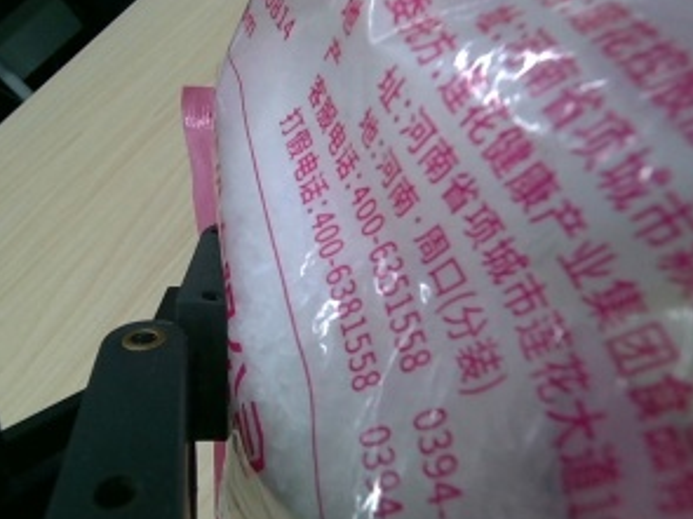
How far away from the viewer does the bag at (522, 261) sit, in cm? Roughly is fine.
About 6cm
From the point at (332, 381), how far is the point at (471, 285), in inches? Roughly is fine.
About 1in
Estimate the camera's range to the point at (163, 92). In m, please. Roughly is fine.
About 0.33m
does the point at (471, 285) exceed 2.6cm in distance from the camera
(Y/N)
Y
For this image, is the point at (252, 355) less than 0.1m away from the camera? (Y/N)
Y
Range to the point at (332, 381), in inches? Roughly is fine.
About 3in
